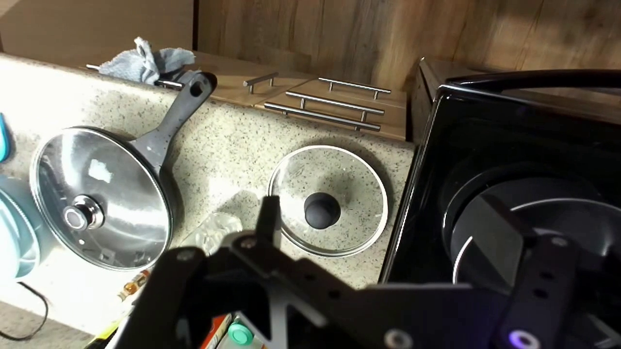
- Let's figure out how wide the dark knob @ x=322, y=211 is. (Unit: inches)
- It's about 2.1 in across.
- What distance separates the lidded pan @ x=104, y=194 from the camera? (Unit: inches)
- Roughly 22.5 in from the viewpoint.
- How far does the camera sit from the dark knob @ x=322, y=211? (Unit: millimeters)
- Looks like 505 mm.
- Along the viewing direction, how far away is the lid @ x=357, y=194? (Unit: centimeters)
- 54.2 cm or so.
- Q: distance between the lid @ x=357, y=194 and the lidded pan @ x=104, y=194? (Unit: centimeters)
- 40.3 cm
